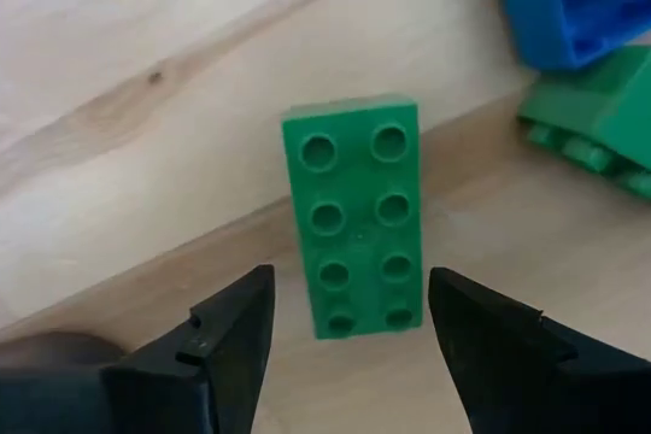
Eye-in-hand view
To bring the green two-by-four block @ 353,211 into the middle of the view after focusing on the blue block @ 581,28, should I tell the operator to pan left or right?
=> left
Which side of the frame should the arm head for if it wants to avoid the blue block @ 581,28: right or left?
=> left
